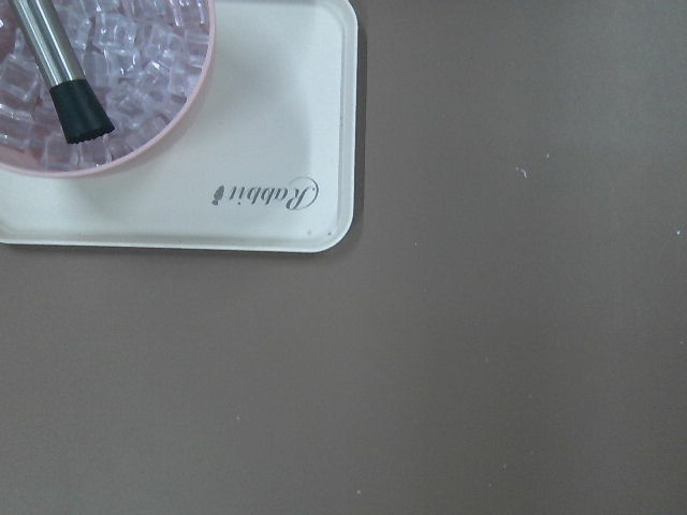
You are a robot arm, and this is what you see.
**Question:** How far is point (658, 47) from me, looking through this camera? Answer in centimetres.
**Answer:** 44.0 cm

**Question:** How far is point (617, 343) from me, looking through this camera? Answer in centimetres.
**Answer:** 42.2 cm

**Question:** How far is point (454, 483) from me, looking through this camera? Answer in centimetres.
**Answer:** 41.0 cm

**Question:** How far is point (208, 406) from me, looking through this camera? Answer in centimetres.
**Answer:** 40.5 cm

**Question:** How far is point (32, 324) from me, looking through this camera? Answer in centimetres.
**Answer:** 40.3 cm

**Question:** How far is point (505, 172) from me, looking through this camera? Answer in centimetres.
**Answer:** 42.7 cm

